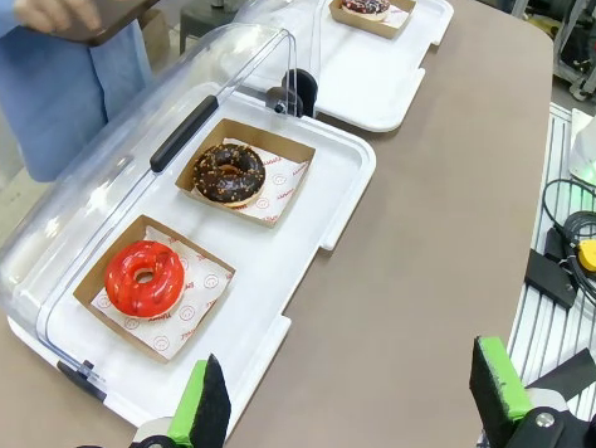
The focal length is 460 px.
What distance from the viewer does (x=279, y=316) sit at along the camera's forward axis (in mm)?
484

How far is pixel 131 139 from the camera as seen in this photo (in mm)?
392

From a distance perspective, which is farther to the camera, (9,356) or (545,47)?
(545,47)

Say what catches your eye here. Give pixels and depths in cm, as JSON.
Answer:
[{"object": "cardboard trays", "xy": [272, 141], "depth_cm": 61.3}]

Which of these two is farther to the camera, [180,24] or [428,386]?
[180,24]

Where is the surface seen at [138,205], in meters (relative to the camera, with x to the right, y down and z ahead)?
(-0.206, -0.024, 0.567)

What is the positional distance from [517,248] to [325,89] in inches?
14.79

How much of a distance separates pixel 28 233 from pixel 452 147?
578 millimetres

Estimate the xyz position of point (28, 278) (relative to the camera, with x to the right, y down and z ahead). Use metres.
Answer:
(-0.228, 0.046, 0.337)

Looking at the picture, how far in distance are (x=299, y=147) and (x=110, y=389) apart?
0.383 meters

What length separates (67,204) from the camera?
365mm

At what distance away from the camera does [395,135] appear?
667 millimetres

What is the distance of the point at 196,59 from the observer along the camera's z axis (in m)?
0.455

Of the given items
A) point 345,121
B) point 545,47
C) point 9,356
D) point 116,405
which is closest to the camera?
point 116,405

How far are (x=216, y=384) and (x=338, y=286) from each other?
1.335 feet

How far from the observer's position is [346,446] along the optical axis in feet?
1.430

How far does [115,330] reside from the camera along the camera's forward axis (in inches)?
18.07

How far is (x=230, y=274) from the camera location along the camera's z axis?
51.3cm
